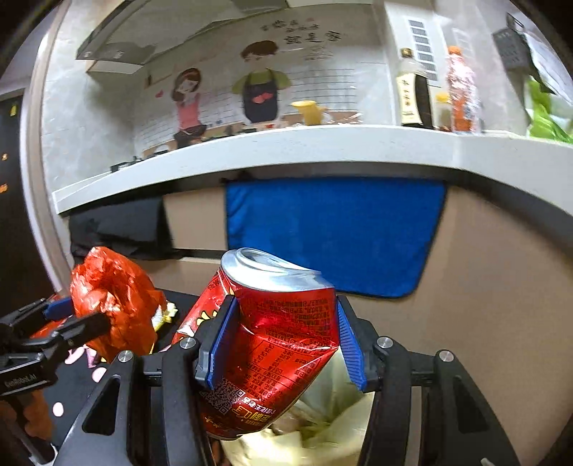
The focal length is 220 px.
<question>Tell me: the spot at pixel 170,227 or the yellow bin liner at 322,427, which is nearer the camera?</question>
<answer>yellow bin liner at 322,427</answer>
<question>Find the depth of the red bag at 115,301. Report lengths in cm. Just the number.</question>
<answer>12.5</answer>
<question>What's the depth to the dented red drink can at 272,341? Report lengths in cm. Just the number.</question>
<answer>9.5</answer>
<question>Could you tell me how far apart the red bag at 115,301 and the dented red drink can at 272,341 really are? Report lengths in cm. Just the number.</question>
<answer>12.6</answer>
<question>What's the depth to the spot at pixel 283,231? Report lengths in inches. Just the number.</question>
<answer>14.9</answer>
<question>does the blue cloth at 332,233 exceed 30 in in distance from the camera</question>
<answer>No</answer>
